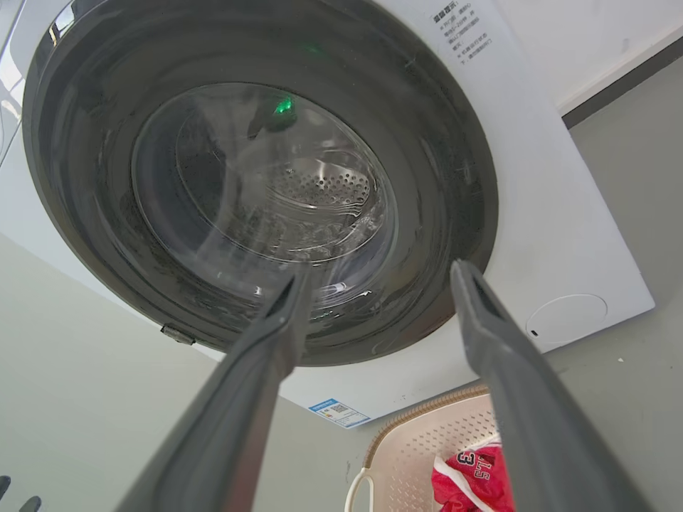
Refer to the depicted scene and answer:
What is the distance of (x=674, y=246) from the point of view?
19.95 inches

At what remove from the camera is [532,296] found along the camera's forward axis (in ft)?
1.51

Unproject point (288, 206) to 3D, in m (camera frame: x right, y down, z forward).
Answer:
(-0.068, -0.064, 0.459)

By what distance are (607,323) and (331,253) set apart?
42.3 cm

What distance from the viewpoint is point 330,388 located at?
0.66m

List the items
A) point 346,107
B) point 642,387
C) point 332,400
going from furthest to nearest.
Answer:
point 332,400
point 642,387
point 346,107

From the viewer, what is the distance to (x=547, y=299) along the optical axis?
0.46 metres

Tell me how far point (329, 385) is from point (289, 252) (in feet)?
0.94

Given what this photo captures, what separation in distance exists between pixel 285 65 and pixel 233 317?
0.35m

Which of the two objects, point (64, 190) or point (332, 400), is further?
point (332, 400)

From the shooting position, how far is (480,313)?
8.9 centimetres

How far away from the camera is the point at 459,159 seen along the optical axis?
1.012 ft

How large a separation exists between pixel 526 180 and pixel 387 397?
1.584 feet

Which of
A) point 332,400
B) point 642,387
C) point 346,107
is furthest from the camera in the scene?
point 332,400

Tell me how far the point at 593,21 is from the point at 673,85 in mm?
234

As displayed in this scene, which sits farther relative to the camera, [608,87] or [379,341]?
[608,87]

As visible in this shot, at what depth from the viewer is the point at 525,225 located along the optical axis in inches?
15.23

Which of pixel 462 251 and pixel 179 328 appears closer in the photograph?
pixel 462 251

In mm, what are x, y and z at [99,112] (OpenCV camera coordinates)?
(-227, -136, 345)

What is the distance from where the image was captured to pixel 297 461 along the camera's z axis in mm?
879

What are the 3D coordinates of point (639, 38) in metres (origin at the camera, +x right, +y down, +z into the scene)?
(0.706, -0.520, 0.738)

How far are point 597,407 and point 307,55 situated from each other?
0.57 meters

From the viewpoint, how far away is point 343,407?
0.70m
